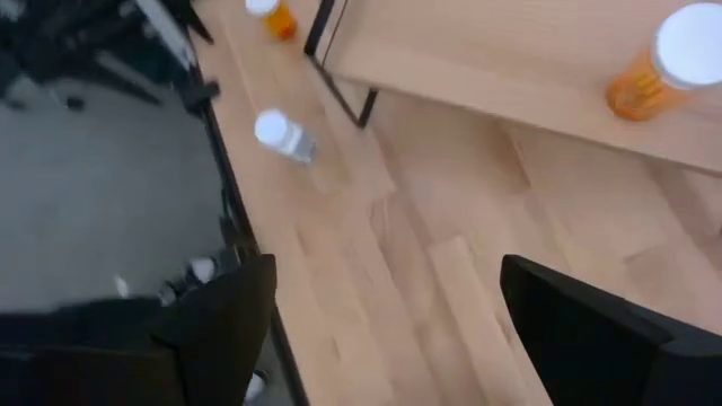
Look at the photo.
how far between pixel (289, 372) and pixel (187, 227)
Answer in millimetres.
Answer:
1213 millimetres.
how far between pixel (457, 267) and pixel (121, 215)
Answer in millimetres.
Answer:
1633 millimetres.
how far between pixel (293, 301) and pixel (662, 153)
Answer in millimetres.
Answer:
388 millimetres.
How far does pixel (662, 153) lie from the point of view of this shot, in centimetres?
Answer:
25.1 centimetres.
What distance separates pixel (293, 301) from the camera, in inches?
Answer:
17.9 inches.
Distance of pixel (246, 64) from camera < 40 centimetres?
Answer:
Nope.
